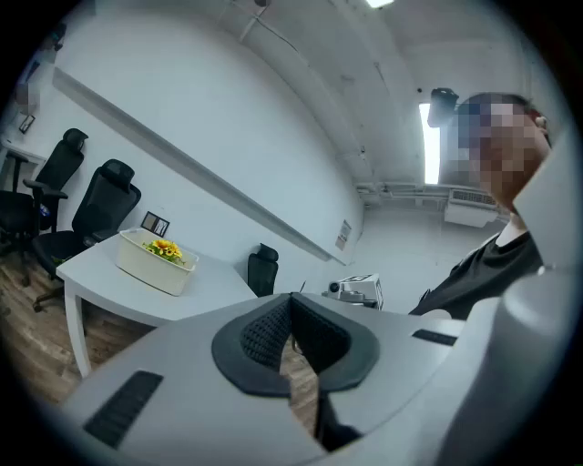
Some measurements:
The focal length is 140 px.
(1) Quick sanity check: pixel (277, 208) more than 3 metres out from the camera?
(1) No (2) Yes
Solution: 1
(2) What depth does the camera see the flowers at (164, 249) at?
(1) 0.2 metres (2) 0.5 metres (3) 0.8 metres (4) 0.3 metres
Solution: 2
(3) is pixel (297, 328) behind pixel (343, 268) depth-wise
(1) No (2) Yes
Solution: 1
(4) Estimate the true distance between pixel (283, 227) and the flowers at (164, 249).
(1) 0.9 metres (2) 1.3 metres (3) 1.8 metres
Solution: 2
(5) Estimate, in the real 3D scene, the distance from pixel (297, 328) to pixel (318, 263).
(1) 0.6 metres (2) 1.2 metres (3) 2.3 metres
Solution: 3
(6) Between pixel (343, 268) and pixel (332, 130), how far is it?
(1) 1.2 metres (2) 5.2 metres (3) 10.9 metres (4) 2.5 metres
Solution: 4
(7) Estimate the camera's range to pixel (353, 183).
(1) 3.5 metres (2) 2.4 metres
Solution: 2
(8) Is pixel (318, 263) nearer to the point the photo was taken from than pixel (283, 227)?
(1) No (2) Yes
Solution: 1
